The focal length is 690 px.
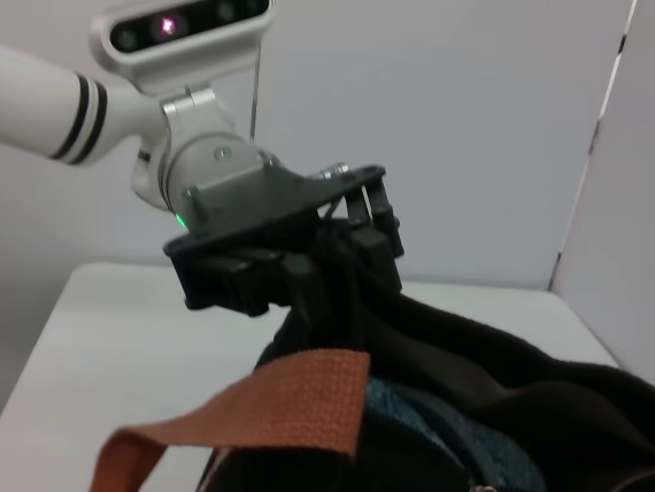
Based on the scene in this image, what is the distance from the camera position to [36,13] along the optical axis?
70.4 centimetres

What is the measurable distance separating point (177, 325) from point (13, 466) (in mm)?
227

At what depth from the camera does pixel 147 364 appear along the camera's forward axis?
643mm

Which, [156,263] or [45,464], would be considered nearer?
[45,464]

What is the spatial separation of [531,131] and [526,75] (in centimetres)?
6.6

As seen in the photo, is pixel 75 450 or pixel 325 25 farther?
pixel 325 25

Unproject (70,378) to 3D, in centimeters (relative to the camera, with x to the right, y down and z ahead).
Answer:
(-22.3, 11.5, 61.1)

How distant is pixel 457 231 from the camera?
85.7cm

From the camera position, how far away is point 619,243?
76.9cm

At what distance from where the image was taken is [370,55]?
29.72 inches

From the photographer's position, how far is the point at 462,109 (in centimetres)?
79.2

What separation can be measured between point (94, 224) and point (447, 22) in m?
0.45

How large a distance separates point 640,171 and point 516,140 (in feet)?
0.46

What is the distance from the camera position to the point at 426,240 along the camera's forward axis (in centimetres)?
85.8

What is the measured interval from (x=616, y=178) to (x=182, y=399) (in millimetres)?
527

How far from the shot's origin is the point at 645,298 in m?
0.72

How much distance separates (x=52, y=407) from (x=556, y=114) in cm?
61.0

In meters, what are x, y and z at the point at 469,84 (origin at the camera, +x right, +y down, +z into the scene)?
(0.158, -0.180, 0.780)

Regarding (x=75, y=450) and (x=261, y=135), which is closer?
(x=75, y=450)

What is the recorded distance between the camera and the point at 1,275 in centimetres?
81.3

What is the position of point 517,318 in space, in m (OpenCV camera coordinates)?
(0.225, 0.086, 0.819)
